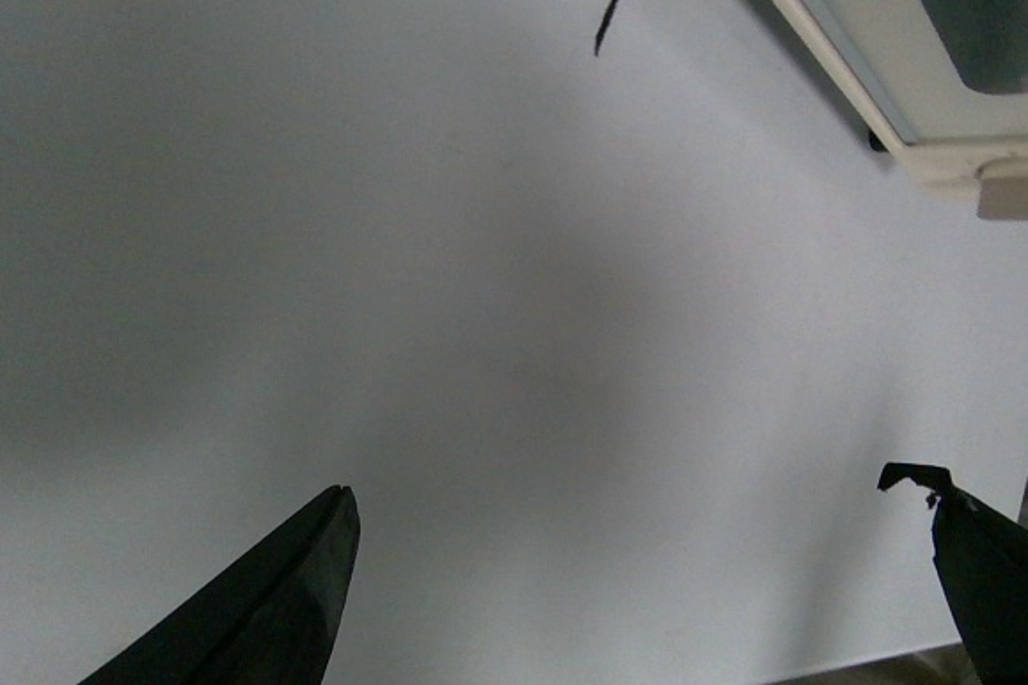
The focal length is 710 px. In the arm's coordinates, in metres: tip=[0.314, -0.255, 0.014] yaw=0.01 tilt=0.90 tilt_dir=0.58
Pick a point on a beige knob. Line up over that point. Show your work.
Beige knob: pixel (1025, 187)
Where the gripper would land: (318, 405)
Offset right in the image ≈ 0.249 m
Offset up in the image ≈ 0.071 m
Image right, in the arm's axes = (cos(yaw), sin(yaw)) = (cos(0.01), sin(0.01)) = (1.000, 0.010)
Image up, in the arm's axes = (-sin(yaw), cos(yaw)) = (-0.010, 1.000)
Move = offset right × image right + offset up × image up = 0.249 × (1.000, 0.010) + 0.071 × (-0.010, 1.000) = (0.248, 0.073) m
New position = tip + move = (0.314, -0.255) + (0.248, 0.073) = (0.562, -0.182) m
Length of the move = √(0.248² + 0.073²) = 0.259 m
Lined up before moving (within 0.02 m)? 0.259 ≥ 0.02, so no
